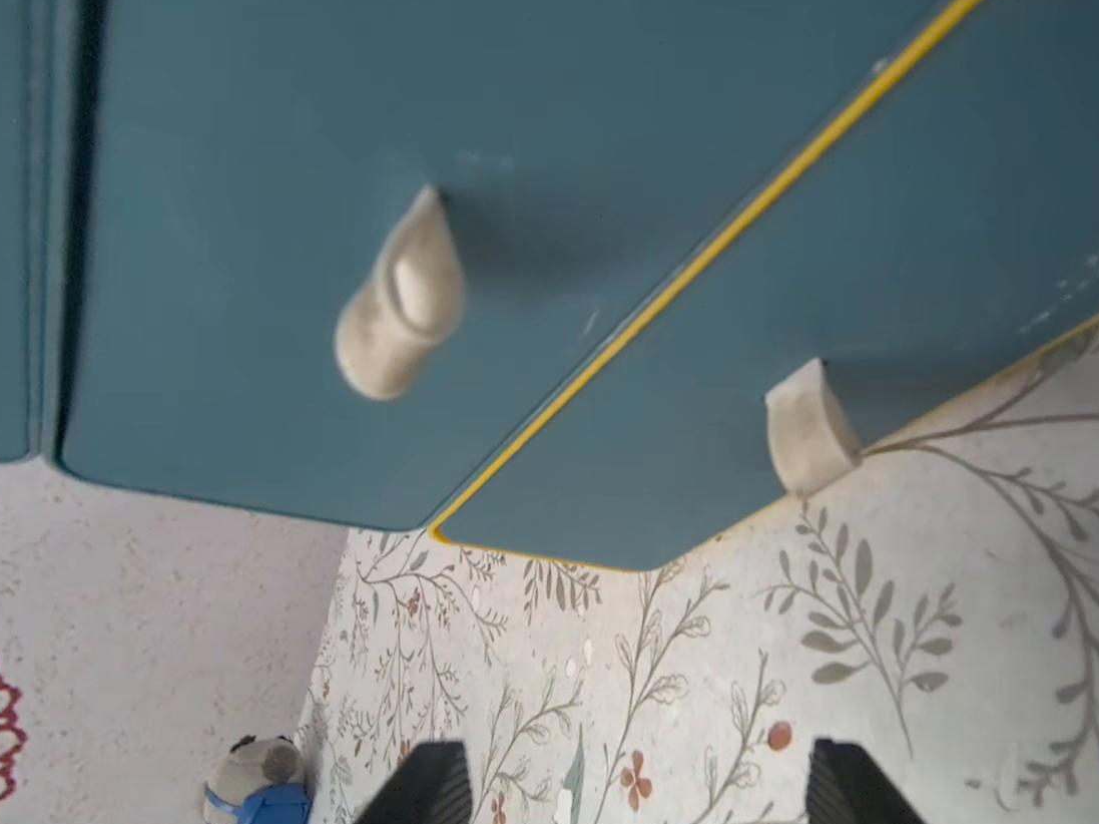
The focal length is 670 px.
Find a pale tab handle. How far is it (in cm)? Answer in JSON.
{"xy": [406, 307], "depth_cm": 7.6}
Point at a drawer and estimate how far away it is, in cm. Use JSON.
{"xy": [553, 15], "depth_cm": 7.0}
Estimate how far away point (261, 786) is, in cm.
43.4
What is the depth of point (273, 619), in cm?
60.6
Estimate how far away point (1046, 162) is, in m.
0.092
